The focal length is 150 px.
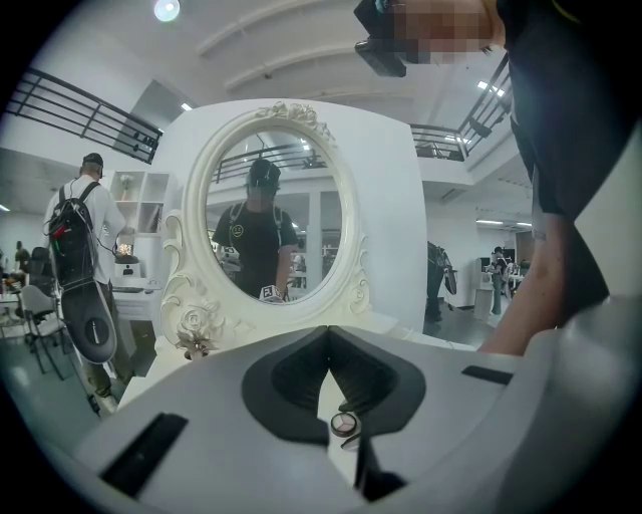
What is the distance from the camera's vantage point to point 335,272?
530 mm

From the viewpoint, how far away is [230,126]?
0.29m

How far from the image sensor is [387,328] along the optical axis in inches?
19.43

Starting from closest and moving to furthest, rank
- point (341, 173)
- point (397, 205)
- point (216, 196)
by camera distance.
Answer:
point (216, 196) < point (341, 173) < point (397, 205)

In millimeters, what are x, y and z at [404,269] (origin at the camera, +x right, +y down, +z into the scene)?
(461, 76, 792)

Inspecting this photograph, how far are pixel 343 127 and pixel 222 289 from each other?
1.10 meters

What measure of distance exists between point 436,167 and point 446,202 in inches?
56.65

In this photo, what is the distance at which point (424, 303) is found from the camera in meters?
0.79

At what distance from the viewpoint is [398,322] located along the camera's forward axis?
1.738ft

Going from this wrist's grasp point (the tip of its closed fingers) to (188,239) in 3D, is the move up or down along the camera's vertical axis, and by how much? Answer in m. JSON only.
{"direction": "up", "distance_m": 0.089}

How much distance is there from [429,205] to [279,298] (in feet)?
13.48

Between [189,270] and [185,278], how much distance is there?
20 millimetres

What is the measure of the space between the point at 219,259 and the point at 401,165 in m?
1.04

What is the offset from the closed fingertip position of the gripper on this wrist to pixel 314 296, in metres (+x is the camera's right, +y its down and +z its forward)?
(-0.034, 0.077, 0.364)

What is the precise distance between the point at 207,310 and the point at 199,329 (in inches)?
1.85

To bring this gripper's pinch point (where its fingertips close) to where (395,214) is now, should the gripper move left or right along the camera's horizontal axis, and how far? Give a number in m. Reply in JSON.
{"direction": "right", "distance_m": 0.404}

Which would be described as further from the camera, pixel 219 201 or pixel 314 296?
pixel 314 296

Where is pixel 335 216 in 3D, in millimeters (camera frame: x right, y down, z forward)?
(49, -151, 565)

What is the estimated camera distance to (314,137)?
0.46 meters

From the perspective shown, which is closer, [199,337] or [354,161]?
[199,337]

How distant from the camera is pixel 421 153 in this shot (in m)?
2.39

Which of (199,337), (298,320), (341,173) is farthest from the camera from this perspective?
(341,173)

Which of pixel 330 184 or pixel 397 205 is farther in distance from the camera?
pixel 397 205

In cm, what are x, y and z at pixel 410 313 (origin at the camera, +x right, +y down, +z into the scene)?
(51.5, 33.8, 78.5)

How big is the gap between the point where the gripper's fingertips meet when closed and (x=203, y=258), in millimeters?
325

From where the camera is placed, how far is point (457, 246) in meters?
3.09

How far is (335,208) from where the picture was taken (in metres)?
0.57
